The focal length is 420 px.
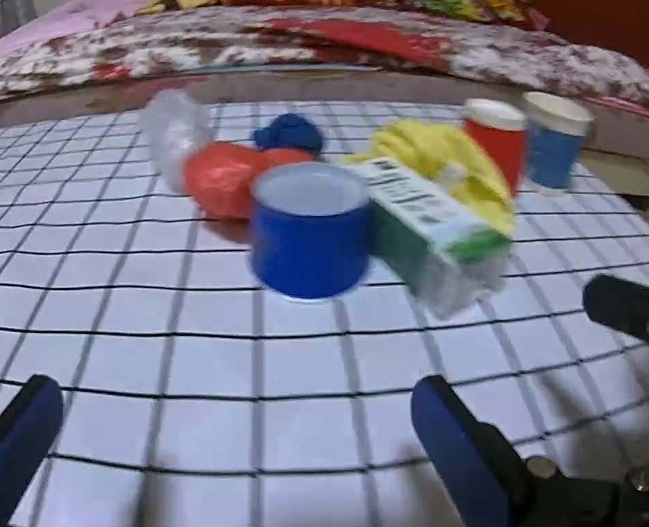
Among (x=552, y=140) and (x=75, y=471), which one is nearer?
(x=75, y=471)

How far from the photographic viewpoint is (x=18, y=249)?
24.5 centimetres

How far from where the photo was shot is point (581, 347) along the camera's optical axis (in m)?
0.21

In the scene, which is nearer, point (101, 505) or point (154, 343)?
point (101, 505)

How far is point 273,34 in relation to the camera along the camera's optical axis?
542 millimetres

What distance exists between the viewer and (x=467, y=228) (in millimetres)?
235

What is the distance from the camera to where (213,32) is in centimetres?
52.9

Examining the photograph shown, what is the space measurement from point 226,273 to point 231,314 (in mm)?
37

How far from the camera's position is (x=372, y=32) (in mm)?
596

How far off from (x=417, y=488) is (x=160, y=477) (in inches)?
4.12

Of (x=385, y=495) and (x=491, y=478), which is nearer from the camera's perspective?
(x=491, y=478)

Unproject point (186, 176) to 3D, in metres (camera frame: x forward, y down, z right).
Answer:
(0.254, -0.056, -0.087)

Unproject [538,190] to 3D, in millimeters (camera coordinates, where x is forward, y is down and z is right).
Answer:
(362, -67, 209)

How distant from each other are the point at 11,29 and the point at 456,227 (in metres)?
2.13

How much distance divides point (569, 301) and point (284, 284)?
0.621ft

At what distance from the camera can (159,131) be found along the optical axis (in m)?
0.31

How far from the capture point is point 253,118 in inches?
18.41

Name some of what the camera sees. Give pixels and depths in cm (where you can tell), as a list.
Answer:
- red cup [496, 139]: 29.0 cm
- orange bag [222, 180]: 24.8 cm
- clear plastic bag [174, 132]
- white checked cloth [40, 269]: 23.2 cm
- blue crumpled wad [288, 133]: 32.8 cm
- light blue cup [554, 142]: 32.7 cm
